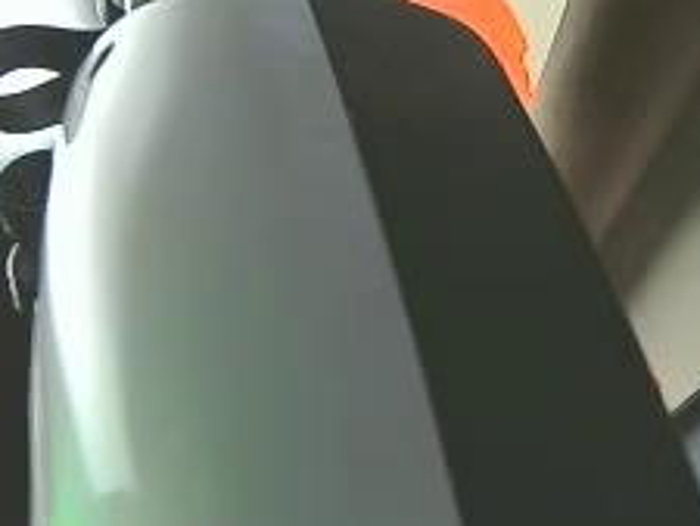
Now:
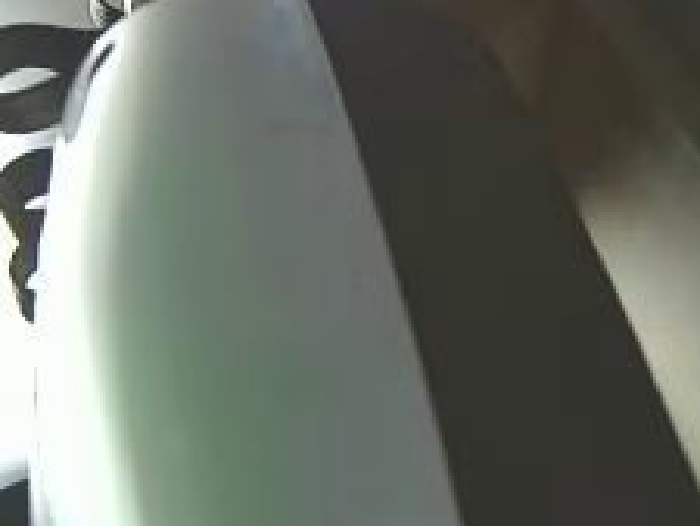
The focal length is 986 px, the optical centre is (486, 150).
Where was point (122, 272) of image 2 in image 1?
on the gripper
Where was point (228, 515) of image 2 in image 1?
on the gripper
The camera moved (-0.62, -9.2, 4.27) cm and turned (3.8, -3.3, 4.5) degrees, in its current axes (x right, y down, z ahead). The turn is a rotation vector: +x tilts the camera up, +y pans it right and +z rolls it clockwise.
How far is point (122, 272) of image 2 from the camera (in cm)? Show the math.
Match in image 1: it moves with the camera, so can't triangulate
Depth ≈ 6.2 cm
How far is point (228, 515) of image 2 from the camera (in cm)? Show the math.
Match in image 1: it moves with the camera, so can't triangulate
Depth ≈ 5.3 cm
